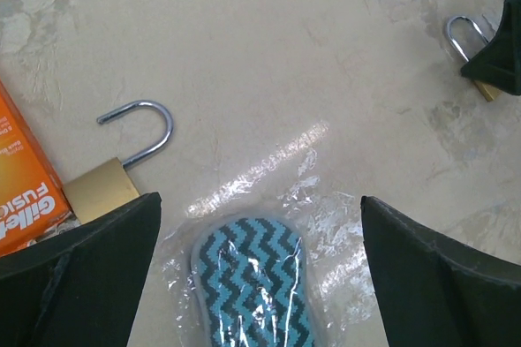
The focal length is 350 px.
The remaining forward travel before the fingers are even with the brass padlock seen at (x=101, y=191) is 84 mm.
In the photo, the orange box seen at (x=28, y=204) is found to the left of the gripper.
Horizontally, the brass padlock seen at (x=101, y=191) is offset from the gripper to the left.
The orange box seen at (x=28, y=204) sits 268 mm from the camera.
